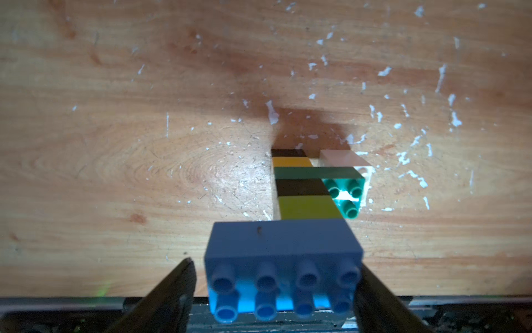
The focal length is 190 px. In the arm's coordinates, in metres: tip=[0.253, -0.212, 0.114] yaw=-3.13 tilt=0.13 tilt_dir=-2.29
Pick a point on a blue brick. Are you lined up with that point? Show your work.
Blue brick: pixel (276, 265)
Spot straight below the gripper: (269, 266)
Error right in the image ~ 0.001 m
Error up in the image ~ 0.021 m
Image right, in the arm's axes = (cos(yaw), sin(yaw)) = (cos(-3.13), sin(-3.13)) = (-1.000, -0.012)
Image up, in the arm's axes = (-sin(yaw), cos(yaw)) = (0.012, -1.000)
Move = error right * image right + error up * image up = 0.001 * (-1.000, -0.012) + 0.021 * (0.012, -1.000) = (-0.001, -0.021) m
Target = tip + move = (0.253, -0.212) + (-0.001, -0.021) = (0.252, -0.233) m
Length of the move = sqrt((-0.001)**2 + (-0.021)**2) = 0.021 m
Lined up (within 0.02 m)? 0.021 >= 0.02, so no
